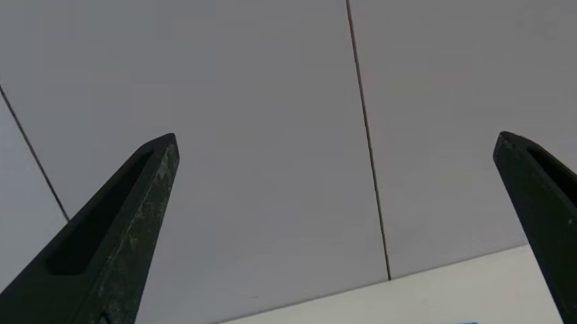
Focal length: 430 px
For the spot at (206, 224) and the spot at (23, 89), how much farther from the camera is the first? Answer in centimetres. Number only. 10.3
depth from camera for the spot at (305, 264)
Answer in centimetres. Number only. 63.7
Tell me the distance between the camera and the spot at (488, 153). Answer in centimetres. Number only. 58.3
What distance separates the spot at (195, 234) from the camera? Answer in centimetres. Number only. 59.2
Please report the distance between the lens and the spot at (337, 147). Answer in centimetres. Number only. 55.7
